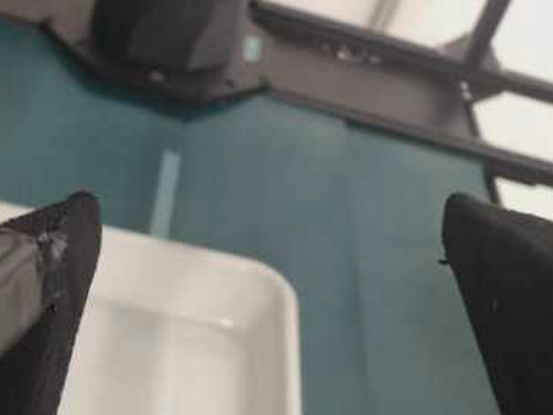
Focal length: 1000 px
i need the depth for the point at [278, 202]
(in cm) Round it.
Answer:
~73 cm
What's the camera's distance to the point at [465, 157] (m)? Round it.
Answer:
~0.87 m
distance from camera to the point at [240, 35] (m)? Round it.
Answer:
~0.85 m
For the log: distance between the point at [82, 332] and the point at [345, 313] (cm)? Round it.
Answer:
~18 cm
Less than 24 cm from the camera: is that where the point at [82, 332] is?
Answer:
No
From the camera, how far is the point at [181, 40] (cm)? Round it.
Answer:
~77 cm
